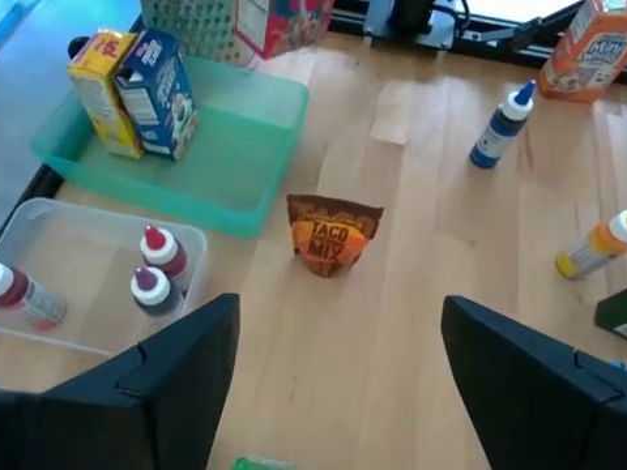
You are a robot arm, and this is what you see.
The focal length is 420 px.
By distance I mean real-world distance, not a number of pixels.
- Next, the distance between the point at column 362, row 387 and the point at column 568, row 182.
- 36cm.
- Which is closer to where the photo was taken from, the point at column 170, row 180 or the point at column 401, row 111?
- The point at column 170, row 180.
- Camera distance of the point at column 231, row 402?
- 38cm.
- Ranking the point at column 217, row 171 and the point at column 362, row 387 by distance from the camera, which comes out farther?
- The point at column 217, row 171.
